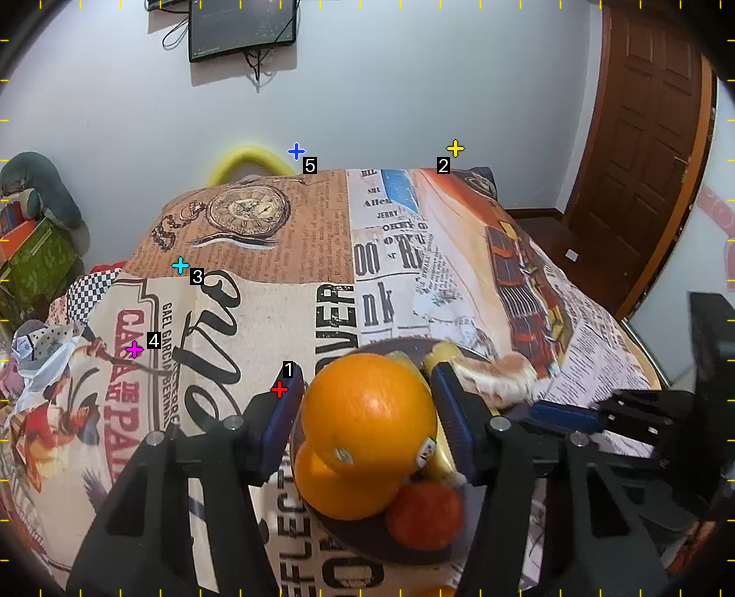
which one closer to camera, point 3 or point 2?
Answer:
point 3
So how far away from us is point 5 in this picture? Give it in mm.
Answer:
1039 millimetres
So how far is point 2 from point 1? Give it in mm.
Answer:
1467 millimetres
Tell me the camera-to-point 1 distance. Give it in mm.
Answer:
96 millimetres
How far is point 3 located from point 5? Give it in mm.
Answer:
931 millimetres
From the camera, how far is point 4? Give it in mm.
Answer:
221 millimetres
